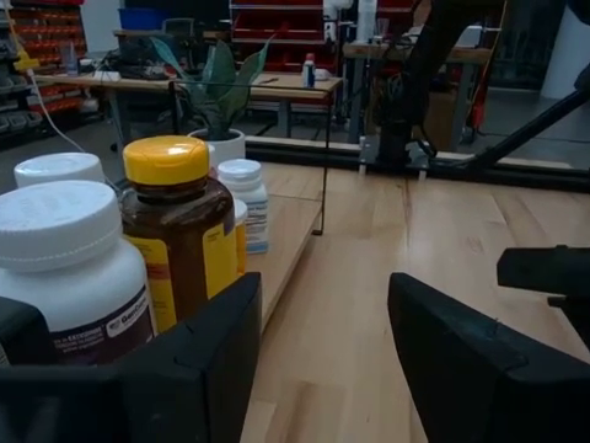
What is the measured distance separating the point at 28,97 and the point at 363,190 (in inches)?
183.93

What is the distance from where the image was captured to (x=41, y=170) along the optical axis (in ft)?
0.792

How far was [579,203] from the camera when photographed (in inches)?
25.38

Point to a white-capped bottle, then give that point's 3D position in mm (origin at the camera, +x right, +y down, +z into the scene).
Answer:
(66, 277), at (-91, 22, 157)

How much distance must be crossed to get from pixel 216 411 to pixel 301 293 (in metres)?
0.347

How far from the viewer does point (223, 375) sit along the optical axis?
0.215 feet

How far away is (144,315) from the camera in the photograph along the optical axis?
0.609ft

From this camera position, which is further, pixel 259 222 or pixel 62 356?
pixel 259 222

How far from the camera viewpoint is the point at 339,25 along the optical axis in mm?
2658

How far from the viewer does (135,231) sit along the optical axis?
215 millimetres

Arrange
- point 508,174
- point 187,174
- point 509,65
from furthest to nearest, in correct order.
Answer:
point 509,65 > point 508,174 > point 187,174

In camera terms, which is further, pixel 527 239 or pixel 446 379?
pixel 527 239

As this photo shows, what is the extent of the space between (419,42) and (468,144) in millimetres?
3253

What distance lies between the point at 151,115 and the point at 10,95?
1.780m

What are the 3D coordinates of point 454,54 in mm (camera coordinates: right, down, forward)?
(894, -936, 2225)

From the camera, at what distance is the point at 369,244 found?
503mm

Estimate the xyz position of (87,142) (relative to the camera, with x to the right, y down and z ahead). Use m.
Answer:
(-2.058, -0.788, 3.946)

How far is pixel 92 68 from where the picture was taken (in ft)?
9.386
